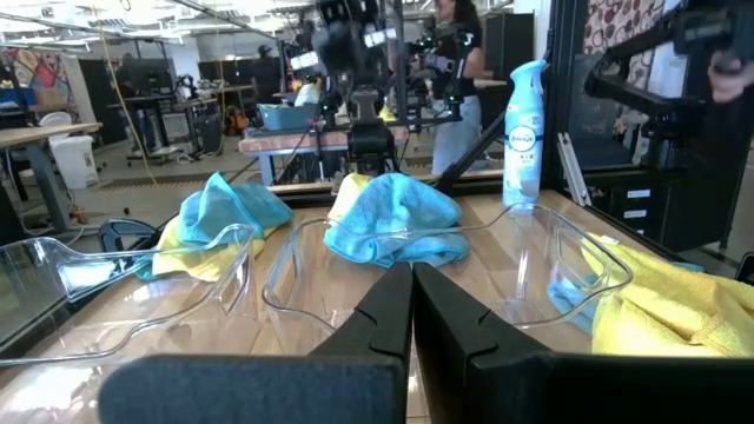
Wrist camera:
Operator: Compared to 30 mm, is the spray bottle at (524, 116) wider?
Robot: yes
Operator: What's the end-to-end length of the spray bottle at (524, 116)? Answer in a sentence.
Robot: It comes to about 221 mm.
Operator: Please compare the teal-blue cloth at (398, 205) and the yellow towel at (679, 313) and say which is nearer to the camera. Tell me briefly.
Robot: Going with the yellow towel.
